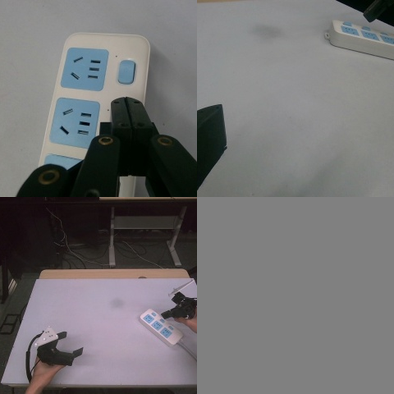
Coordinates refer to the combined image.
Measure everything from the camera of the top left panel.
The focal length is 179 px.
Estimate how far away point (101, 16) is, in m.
0.180
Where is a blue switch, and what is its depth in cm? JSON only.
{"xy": [126, 71], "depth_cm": 13.2}
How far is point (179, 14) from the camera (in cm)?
16.6
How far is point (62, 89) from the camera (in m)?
0.138
